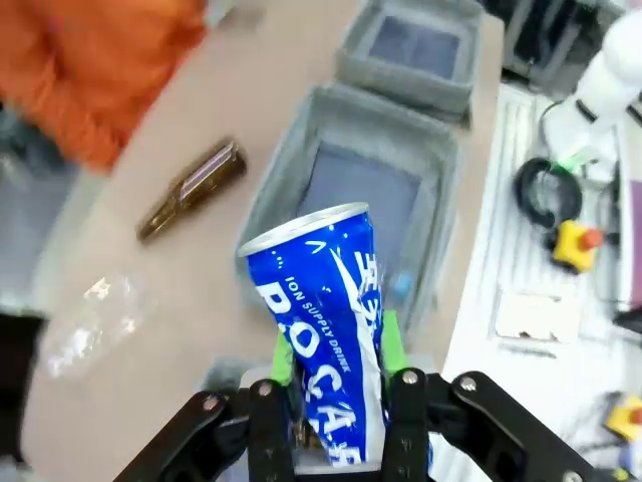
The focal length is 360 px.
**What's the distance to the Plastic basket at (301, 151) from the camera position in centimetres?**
46.3

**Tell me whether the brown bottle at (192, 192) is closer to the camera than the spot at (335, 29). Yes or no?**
yes

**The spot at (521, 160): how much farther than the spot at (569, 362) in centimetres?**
14.1

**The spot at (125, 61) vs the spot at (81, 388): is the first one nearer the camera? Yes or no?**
no

